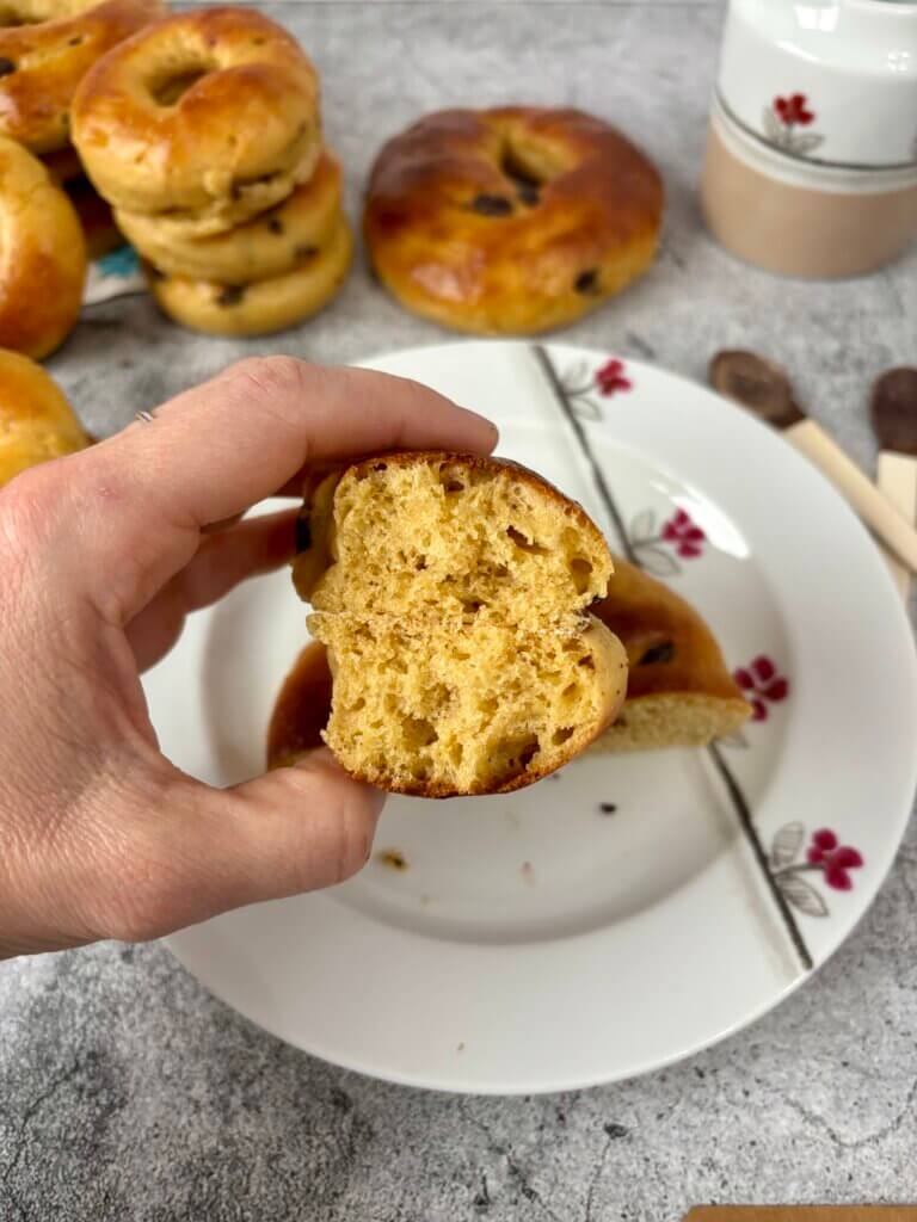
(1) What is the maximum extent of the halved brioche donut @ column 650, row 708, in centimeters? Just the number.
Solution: 11
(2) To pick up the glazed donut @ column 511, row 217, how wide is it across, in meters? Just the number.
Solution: 0.09
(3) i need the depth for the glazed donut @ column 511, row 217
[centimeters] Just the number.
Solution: 47
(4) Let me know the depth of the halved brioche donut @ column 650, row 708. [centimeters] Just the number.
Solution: 38
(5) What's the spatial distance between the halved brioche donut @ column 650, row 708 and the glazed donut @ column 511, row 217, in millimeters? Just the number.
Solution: 167
